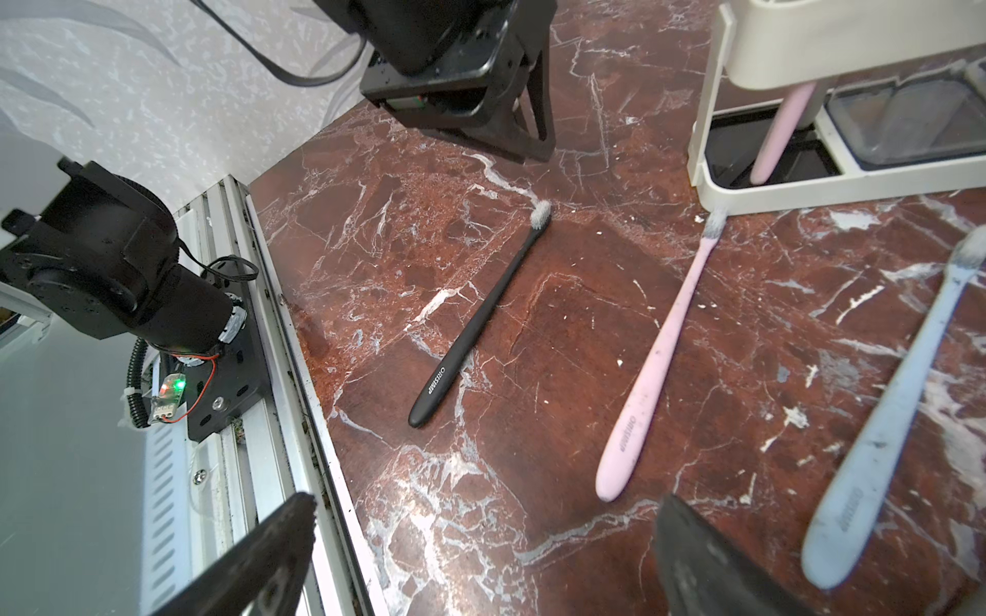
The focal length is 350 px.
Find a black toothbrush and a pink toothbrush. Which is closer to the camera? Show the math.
Black toothbrush: pixel (443, 377), depth: about 23.4 cm
Pink toothbrush: pixel (628, 435), depth: about 17.9 cm
Compare the depths: 17.9 < 23.4
Answer: pink toothbrush
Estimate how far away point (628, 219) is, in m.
0.257
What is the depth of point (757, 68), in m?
0.165
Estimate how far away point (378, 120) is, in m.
0.466
